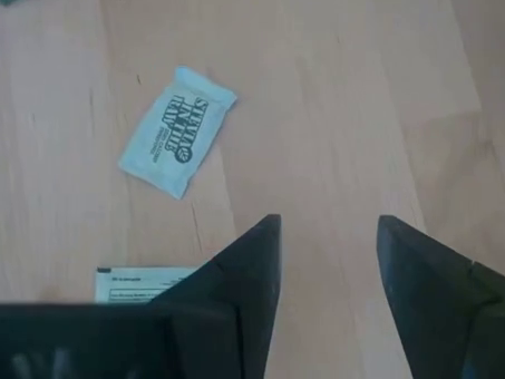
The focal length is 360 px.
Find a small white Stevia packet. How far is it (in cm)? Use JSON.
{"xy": [176, 132], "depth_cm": 17.5}
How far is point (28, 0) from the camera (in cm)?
18.2
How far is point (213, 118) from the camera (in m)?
0.178
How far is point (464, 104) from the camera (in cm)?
19.2
